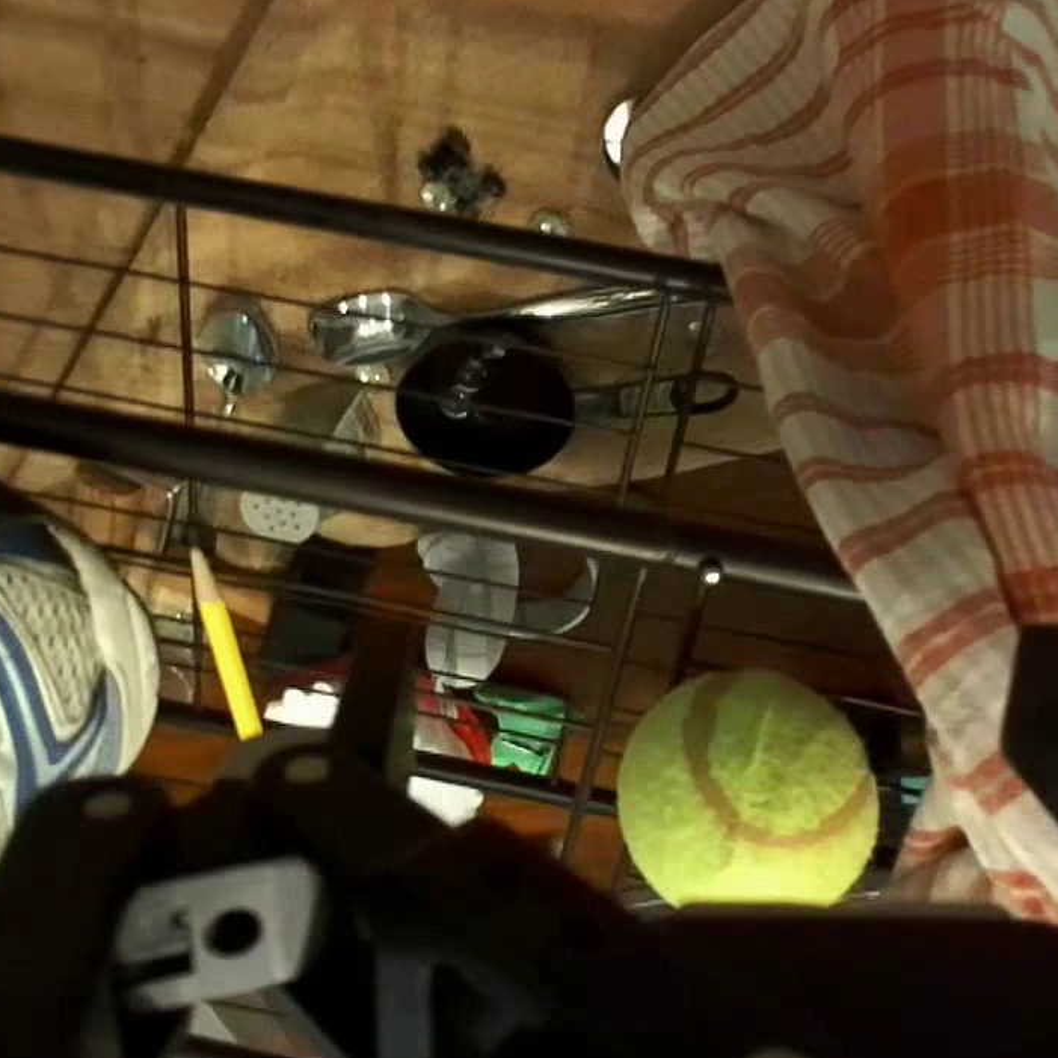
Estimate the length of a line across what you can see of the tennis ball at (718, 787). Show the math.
Real span: about 6.1 cm
Edge pixels: (616, 788), (876, 786)
Span in the image = sqrt((876 - 616)^2 + (788 - 786)^2) = 260 px
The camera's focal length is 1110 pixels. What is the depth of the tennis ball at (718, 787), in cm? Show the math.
Distance = focal length * real span / span in the image = 1110 * 6.1 / 260 = 26.0 cm
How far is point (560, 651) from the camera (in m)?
0.691
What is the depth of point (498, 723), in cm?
70.4
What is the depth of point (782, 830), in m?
0.250
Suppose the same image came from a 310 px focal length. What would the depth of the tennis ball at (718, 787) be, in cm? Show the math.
Distance = focal length * real span / span in the image = 310 * 6.1 / 260 = 7.3 cm
